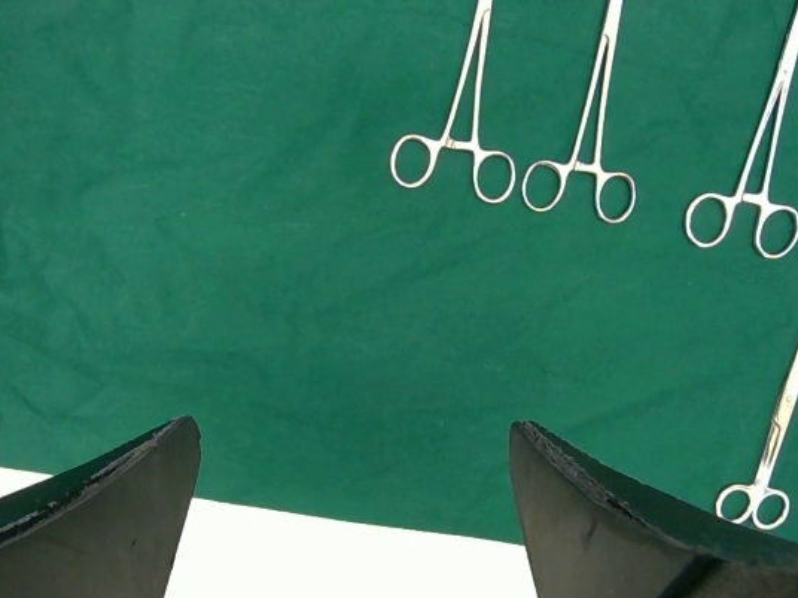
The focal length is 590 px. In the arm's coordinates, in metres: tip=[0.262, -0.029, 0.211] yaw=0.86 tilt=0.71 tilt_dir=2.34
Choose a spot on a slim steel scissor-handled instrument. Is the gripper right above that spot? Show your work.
Slim steel scissor-handled instrument: pixel (776, 103)
Going straight down, the gripper lands at: (346, 333)
Gap right in the image ≈ 0.242 m
Gap up in the image ≈ 0.132 m
Image right, in the arm's axes = (cos(yaw), sin(yaw)) = (cos(0.86), sin(0.86)) = (0.652, 0.758)
Image up, in the arm's axes = (-sin(yaw), cos(yaw)) = (-0.758, 0.652)
Move = gap right × image right + gap up × image up = 0.242 × (0.652, 0.758) + 0.132 × (-0.758, 0.652) = (0.058, 0.269) m
Goal = tip + move = (0.262, -0.029) + (0.058, 0.269) = (0.320, 0.240) m
Distance to move = √(0.058² + 0.269²) = 0.275 m
Lined up (within 0.02 m)? 0.275 ≥ 0.02, so no
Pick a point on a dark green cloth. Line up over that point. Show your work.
Dark green cloth: pixel (161, 226)
Going straight down, the gripper lands at: (346, 333)
Gap right in the image ≈ -0.103 m
Gap up in the image ≈ 0.060 m
Image right, in the arm's axes = (cos(yaw), sin(yaw)) = (cos(0.86), sin(0.86)) = (0.652, 0.758)
Image up, in the arm's axes = (-sin(yaw), cos(yaw)) = (-0.758, 0.652)
Move = gap right × image right + gap up × image up = -0.103 × (0.652, 0.758) + 0.060 × (-0.758, 0.652) = (-0.113, -0.039) m
Goal = tip + move = (0.262, -0.029) + (-0.113, -0.039) = (0.149, -0.068) m
Distance to move = √((-0.113)² + (-0.039)²) = 0.120 m
Lined up already (within 0.02 m)? 0.120 ≥ 0.02, so no
